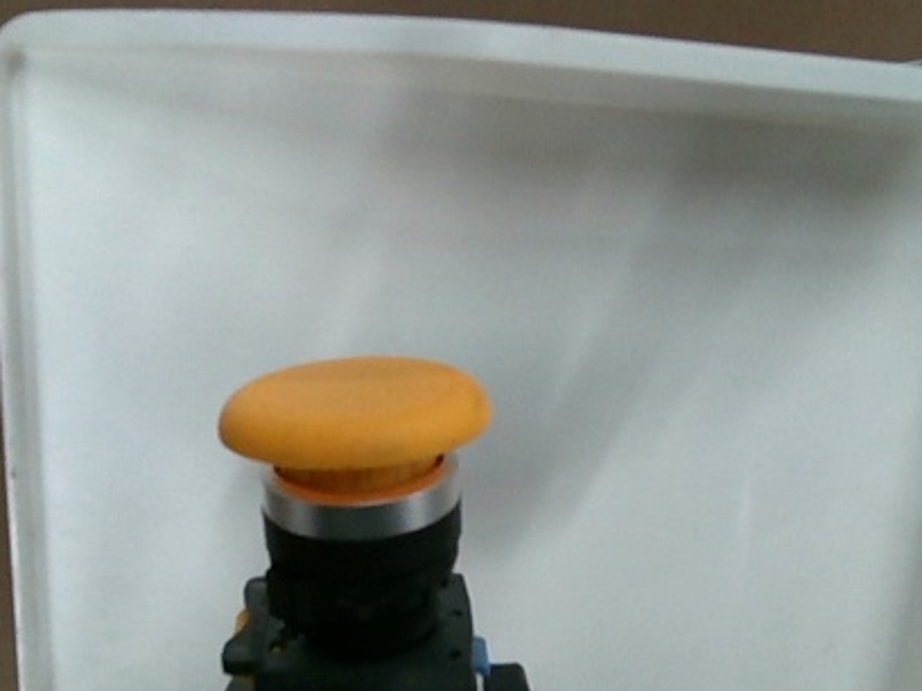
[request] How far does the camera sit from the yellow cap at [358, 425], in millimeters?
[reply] 124
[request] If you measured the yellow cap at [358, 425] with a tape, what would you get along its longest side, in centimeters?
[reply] 3.9
